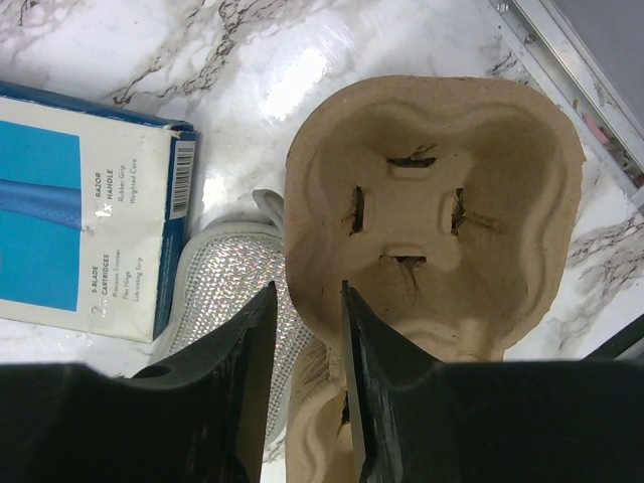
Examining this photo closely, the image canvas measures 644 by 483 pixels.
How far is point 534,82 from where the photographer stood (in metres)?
0.204

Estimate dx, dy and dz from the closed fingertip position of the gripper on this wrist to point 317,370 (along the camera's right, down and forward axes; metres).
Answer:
(0.003, 0.036, 0.022)

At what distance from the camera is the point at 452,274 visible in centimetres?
18.0

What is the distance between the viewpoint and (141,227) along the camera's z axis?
192 millimetres

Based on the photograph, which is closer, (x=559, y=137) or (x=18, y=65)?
(x=559, y=137)

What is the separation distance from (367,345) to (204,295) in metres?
0.147

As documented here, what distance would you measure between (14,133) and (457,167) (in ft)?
0.660

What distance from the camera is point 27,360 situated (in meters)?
0.247

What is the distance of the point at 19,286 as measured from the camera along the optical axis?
199mm

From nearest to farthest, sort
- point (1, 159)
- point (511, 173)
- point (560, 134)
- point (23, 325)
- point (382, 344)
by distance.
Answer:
point (382, 344)
point (560, 134)
point (511, 173)
point (1, 159)
point (23, 325)

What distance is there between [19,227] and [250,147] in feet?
0.393

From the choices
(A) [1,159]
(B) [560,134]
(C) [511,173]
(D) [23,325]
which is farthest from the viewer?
(D) [23,325]

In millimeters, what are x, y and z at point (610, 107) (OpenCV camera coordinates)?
(166, -79, 226)

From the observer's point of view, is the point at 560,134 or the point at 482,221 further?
the point at 482,221

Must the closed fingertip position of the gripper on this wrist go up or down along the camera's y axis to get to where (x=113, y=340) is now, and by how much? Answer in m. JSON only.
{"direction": "down", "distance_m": 0.041}

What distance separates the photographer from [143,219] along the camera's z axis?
0.190m

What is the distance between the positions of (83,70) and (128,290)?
0.373 ft

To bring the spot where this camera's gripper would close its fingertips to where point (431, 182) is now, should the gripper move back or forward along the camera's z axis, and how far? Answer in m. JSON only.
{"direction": "forward", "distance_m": 0.032}

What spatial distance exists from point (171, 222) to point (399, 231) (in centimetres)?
11.2

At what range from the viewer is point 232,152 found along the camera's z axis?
21.2 centimetres

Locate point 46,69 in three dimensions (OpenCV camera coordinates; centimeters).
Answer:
(-14.1, -8.8, 19.8)

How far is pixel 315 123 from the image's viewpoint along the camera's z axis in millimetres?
130

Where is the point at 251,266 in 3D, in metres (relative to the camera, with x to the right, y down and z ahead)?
(-0.040, 0.012, 0.213)

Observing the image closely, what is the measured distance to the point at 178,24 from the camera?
0.193 metres

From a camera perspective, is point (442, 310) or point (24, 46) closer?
point (442, 310)

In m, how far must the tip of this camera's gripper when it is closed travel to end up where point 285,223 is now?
0.029

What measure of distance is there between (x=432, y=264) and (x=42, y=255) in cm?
19.2
